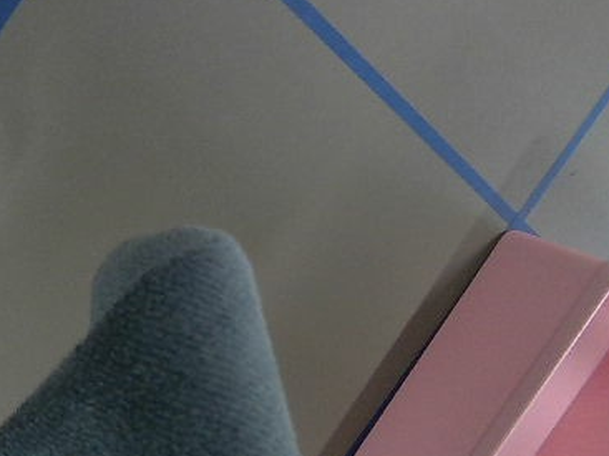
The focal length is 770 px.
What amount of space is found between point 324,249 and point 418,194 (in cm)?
8.0

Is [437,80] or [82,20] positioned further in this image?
[437,80]

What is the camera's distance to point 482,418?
53.6 centimetres

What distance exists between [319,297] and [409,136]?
0.120 metres

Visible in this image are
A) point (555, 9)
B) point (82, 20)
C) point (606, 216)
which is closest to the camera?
point (82, 20)

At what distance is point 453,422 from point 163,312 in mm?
402

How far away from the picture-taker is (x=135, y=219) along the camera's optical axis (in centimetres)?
42.2

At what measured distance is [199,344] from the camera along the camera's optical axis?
188 mm

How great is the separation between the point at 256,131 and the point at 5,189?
0.145 meters

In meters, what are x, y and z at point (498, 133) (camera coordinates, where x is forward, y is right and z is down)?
(0.559, 0.135, -0.066)

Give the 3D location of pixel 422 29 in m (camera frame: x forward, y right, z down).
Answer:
(0.488, 0.071, -0.121)

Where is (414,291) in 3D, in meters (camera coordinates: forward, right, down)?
(0.569, 0.079, 0.046)

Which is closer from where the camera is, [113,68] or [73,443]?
[73,443]

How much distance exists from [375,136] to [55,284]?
219mm

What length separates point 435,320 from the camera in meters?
0.595

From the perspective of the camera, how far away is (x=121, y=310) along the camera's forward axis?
192 millimetres

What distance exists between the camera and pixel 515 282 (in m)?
0.570

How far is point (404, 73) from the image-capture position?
0.493m

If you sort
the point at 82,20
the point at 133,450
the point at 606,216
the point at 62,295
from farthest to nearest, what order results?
the point at 606,216
the point at 62,295
the point at 82,20
the point at 133,450

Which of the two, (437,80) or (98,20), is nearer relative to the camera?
(98,20)

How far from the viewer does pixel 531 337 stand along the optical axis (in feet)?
1.770

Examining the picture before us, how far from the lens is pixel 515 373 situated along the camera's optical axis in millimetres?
534

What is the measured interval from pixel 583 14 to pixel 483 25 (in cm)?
9.4
